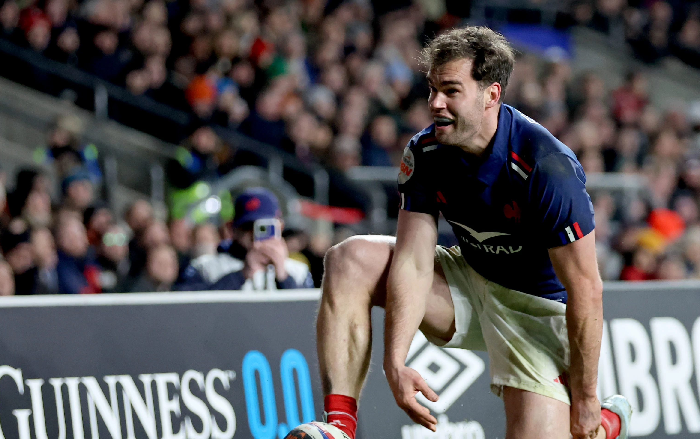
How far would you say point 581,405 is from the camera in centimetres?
886

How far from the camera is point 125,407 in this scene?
33.3ft

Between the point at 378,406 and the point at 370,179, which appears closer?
the point at 378,406

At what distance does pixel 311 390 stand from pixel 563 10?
77.0 feet

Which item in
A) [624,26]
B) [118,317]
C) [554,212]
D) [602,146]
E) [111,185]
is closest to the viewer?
[554,212]

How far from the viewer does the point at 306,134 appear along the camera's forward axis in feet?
75.9

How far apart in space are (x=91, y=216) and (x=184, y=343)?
20.3ft

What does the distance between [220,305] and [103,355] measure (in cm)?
86

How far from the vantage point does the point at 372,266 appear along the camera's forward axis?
29.2 feet

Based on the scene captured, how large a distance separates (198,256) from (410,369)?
28.8ft

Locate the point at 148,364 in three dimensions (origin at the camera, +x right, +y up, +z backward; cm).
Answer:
(-99, -72, -1041)

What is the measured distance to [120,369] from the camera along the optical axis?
10.3m

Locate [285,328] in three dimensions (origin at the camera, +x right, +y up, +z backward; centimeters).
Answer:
(-34, -58, -1117)

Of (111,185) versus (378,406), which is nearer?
(378,406)

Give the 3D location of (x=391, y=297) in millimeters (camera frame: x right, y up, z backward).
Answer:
(171, -319, -8637)

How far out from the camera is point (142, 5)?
23835 mm

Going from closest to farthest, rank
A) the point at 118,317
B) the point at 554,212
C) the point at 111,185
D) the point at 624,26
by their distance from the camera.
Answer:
the point at 554,212 < the point at 118,317 < the point at 111,185 < the point at 624,26

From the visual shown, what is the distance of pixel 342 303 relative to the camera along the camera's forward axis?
8.74 m

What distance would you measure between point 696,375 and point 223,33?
11.8 meters

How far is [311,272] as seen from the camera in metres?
16.9

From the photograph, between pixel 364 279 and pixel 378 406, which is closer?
pixel 364 279

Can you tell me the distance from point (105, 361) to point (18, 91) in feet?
40.1

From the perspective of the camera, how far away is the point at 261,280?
12.2 metres
